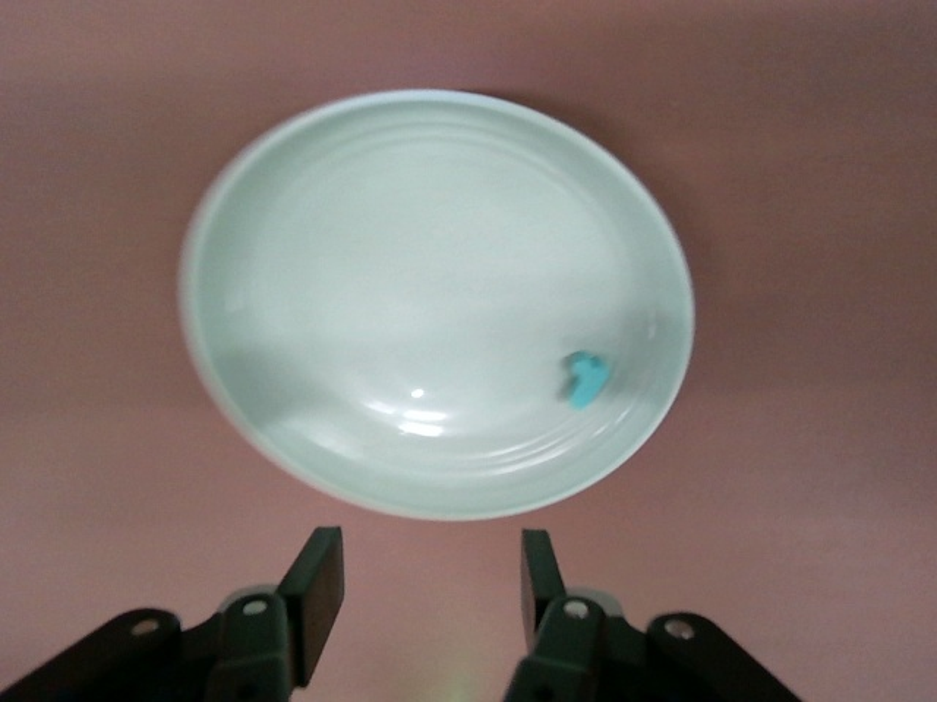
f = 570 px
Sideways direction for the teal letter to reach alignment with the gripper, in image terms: left.
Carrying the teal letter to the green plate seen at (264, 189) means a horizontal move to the left in the frame.
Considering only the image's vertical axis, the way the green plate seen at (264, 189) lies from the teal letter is up.
